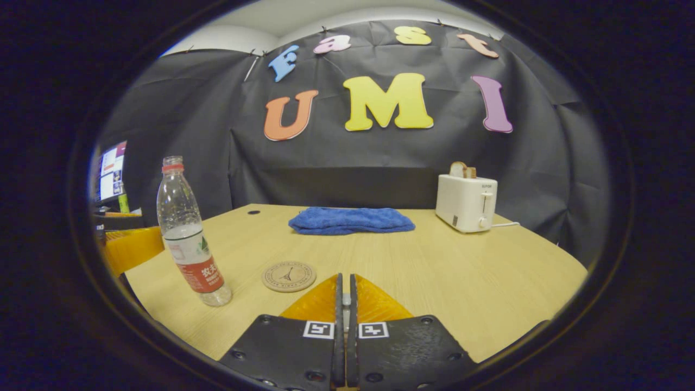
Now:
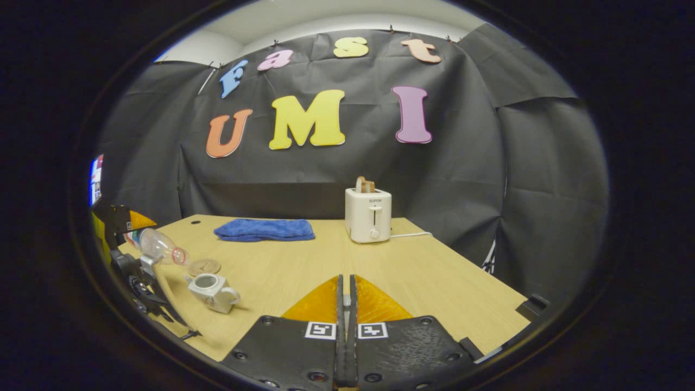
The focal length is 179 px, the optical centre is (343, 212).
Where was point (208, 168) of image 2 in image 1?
[268, 152]
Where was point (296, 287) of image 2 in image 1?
[440, 289]
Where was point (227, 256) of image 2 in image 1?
[317, 252]
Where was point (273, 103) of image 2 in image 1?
[345, 83]
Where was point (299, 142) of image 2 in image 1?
[382, 123]
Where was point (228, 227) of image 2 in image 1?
[306, 218]
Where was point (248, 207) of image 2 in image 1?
[320, 195]
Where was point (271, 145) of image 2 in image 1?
[348, 126]
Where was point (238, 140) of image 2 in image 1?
[304, 122]
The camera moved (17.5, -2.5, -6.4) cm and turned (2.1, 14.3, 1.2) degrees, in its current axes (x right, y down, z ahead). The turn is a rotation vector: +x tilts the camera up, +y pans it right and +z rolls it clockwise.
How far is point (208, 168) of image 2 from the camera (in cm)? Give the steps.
Match in image 1: (268, 152)
Lens distortion: too large to triangulate
Depth by eye ≈ 73.0 cm
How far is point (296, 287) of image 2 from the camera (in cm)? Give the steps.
Match in image 1: (440, 289)
Lens distortion: too large to triangulate
Depth by eye ≈ 29.8 cm
